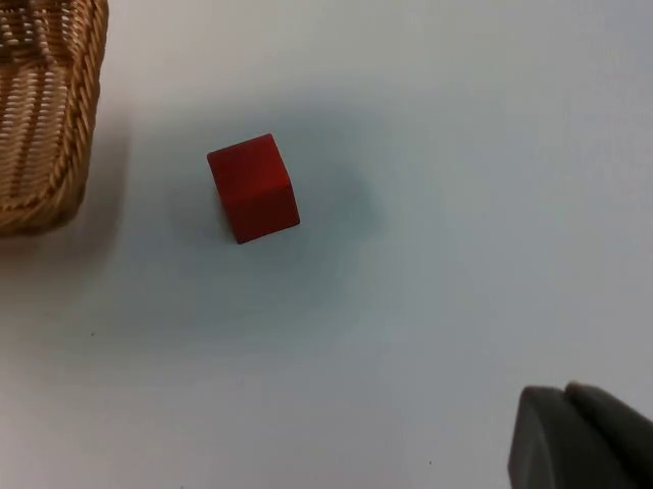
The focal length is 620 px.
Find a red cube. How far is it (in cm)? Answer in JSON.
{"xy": [250, 175], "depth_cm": 42.1}
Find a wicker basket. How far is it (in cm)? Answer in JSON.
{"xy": [53, 40], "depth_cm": 50.3}
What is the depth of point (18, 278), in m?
0.458
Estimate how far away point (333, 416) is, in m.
0.377
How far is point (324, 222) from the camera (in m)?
0.454
